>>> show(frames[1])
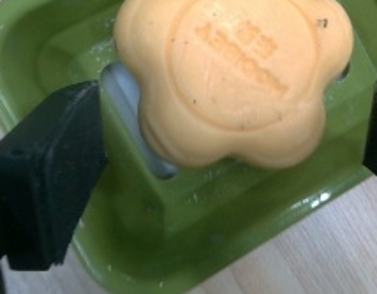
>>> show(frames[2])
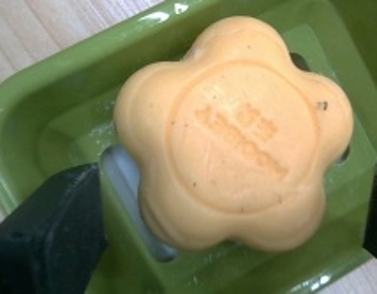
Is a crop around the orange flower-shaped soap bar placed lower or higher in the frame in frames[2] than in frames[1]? lower
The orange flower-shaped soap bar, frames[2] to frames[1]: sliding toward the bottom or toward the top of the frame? toward the top
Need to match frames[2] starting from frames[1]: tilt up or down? up
